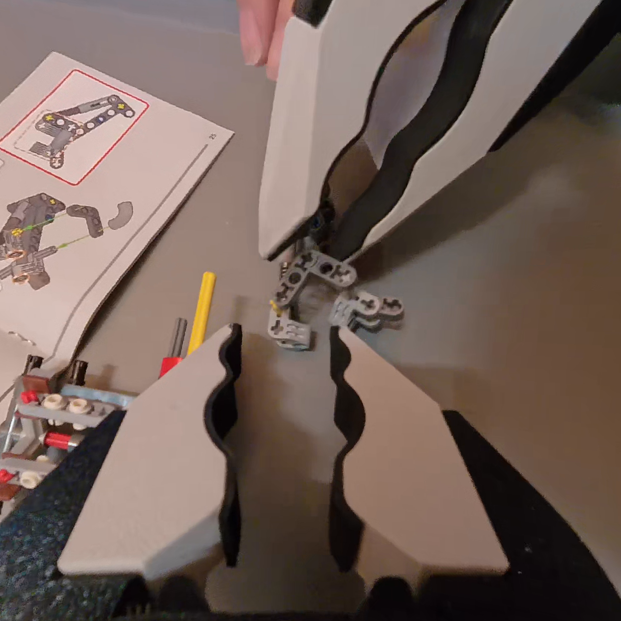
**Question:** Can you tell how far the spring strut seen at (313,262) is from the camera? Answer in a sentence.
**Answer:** The range from the camera to the spring strut seen at (313,262) is 15.4 centimetres.

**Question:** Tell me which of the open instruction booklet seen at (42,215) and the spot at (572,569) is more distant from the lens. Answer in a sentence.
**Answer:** Of the open instruction booklet seen at (42,215) and the spot at (572,569), the more remote from the camera is the open instruction booklet seen at (42,215).

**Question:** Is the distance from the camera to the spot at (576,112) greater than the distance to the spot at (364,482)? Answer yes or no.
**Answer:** yes

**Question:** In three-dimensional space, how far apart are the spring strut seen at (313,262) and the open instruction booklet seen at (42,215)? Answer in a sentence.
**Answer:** The open instruction booklet seen at (42,215) lies at a distance from the spring strut seen at (313,262) of about 12.1 centimetres.

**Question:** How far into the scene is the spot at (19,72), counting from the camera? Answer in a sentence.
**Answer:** The spot at (19,72) lies at roughly 21.3 centimetres from the camera.

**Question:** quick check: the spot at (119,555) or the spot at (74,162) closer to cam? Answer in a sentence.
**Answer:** Measured from the camera, the closer of the spot at (119,555) and the spot at (74,162) is the spot at (119,555).

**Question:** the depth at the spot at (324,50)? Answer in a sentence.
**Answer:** The camera is separated from the spot at (324,50) by 10.4 centimetres.

